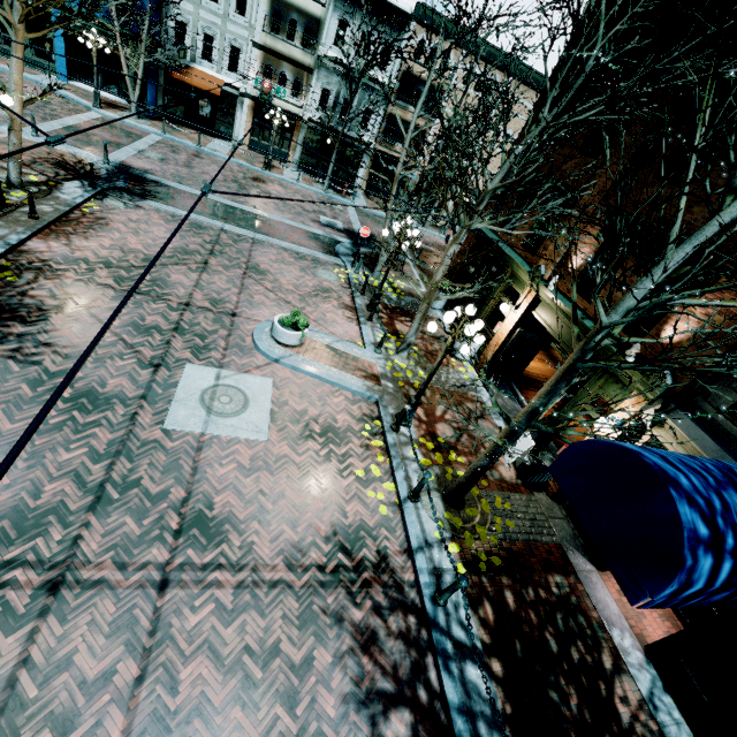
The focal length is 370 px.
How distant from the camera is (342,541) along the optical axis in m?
6.88

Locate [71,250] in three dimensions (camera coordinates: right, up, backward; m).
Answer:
(-8.56, 3.41, -10.63)

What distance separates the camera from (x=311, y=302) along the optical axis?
44.1 ft

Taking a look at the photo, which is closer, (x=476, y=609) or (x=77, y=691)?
(x=77, y=691)

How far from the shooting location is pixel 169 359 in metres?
8.78

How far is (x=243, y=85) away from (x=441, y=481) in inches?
1131

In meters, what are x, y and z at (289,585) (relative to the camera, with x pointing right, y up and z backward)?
(-1.28, -3.53, -5.98)

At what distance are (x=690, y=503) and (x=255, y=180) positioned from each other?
24.9 metres

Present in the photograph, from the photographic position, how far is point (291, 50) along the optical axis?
2438 centimetres

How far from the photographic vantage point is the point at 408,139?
1344cm

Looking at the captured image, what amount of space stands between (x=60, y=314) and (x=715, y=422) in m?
14.2

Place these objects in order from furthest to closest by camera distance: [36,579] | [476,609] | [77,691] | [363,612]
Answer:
[476,609], [363,612], [36,579], [77,691]

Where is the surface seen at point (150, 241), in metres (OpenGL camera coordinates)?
(-7.46, 4.35, -12.59)

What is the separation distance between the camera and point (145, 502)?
6148 millimetres

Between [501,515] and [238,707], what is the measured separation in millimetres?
6255

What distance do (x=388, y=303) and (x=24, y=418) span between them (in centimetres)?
1190

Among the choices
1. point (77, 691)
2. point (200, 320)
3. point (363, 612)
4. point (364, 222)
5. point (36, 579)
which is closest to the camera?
point (77, 691)

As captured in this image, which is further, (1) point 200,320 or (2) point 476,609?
(1) point 200,320

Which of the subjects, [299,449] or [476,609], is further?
[299,449]

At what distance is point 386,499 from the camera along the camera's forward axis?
798 cm

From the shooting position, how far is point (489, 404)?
12.2 meters

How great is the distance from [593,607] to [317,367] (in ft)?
27.4

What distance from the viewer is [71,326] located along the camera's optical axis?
27.8 ft
